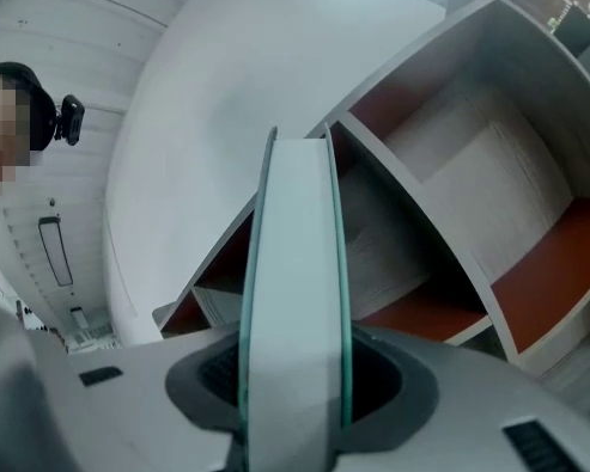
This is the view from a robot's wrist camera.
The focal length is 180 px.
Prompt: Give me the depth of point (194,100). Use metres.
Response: Roughly 0.425m.

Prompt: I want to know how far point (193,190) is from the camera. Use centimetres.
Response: Point (193,190) sits about 45.0cm away.

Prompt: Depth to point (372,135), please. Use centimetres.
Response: It's about 12.1cm away.

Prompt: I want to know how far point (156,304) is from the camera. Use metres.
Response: I'd say 0.722m.

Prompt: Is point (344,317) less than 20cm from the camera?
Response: Yes.

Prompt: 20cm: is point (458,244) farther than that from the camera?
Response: No.

